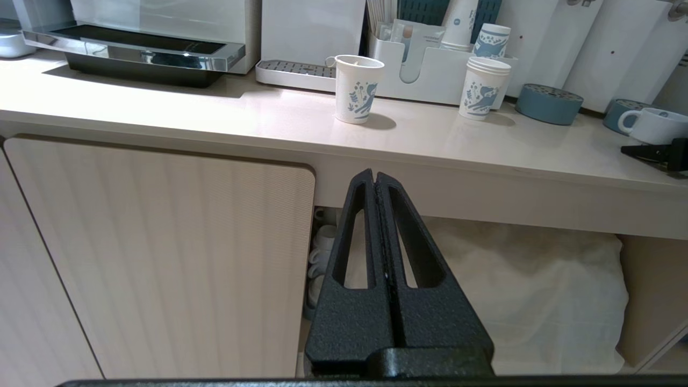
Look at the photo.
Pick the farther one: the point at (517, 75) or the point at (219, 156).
The point at (517, 75)
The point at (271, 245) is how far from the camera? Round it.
56 cm
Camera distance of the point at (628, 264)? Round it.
88 cm
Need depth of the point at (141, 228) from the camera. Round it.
53 cm
